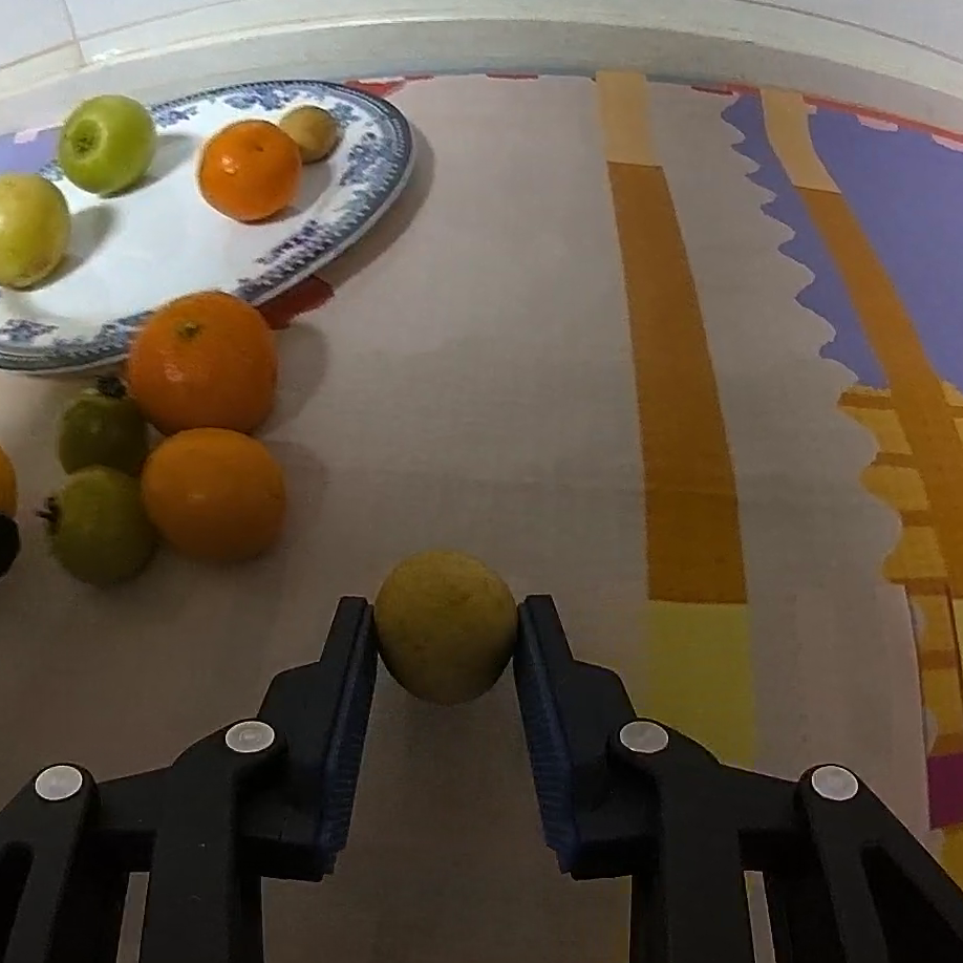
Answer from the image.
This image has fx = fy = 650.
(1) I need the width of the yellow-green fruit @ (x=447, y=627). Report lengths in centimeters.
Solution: 2.5 centimetres
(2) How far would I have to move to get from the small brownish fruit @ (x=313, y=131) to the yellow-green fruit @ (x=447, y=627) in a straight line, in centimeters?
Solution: Just about 22.5 centimetres.
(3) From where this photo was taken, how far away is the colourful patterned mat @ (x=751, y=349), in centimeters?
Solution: It's roughly 18.3 centimetres from the lens.
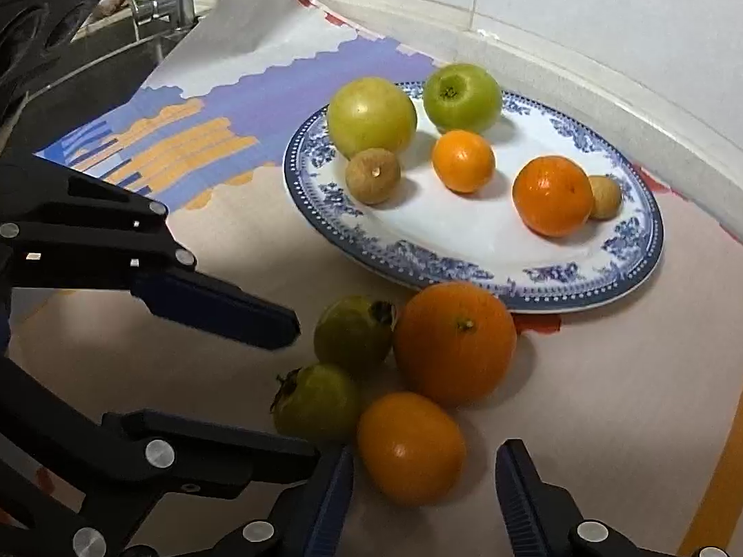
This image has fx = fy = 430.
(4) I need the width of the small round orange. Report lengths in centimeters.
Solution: 3.6 centimetres
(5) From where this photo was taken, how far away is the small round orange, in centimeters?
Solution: It's roughly 11.7 centimetres from the lens.
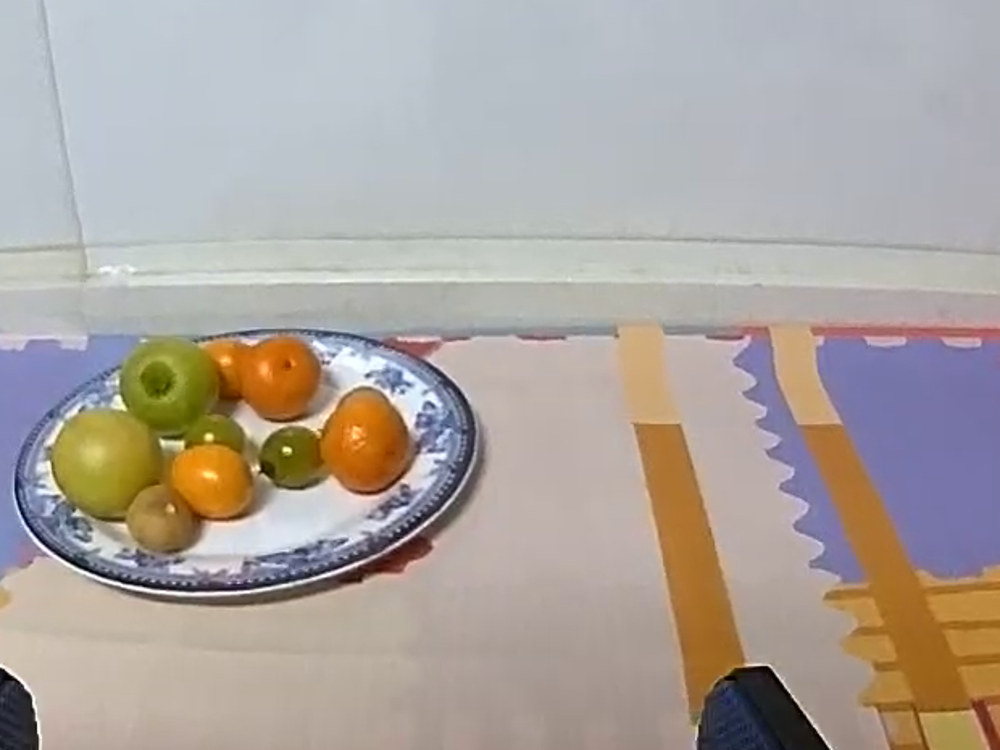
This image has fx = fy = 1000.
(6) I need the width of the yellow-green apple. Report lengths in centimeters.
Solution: 4.8 centimetres
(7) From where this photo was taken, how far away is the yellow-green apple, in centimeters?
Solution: It's roughly 42.0 centimetres from the lens.
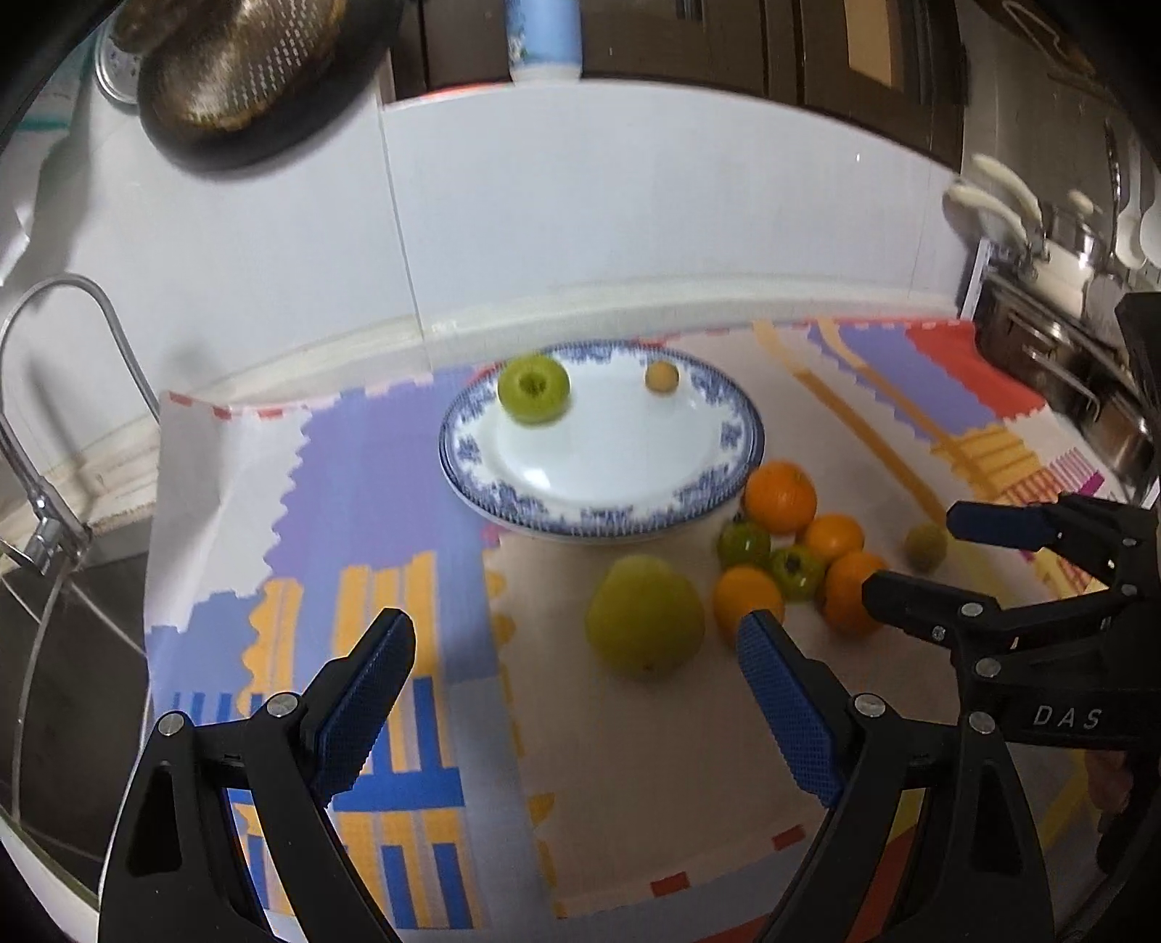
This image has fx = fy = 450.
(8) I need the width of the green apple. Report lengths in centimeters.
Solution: 4.9 centimetres
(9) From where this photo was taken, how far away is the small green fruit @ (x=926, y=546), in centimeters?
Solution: It's roughly 19.5 centimetres from the lens.
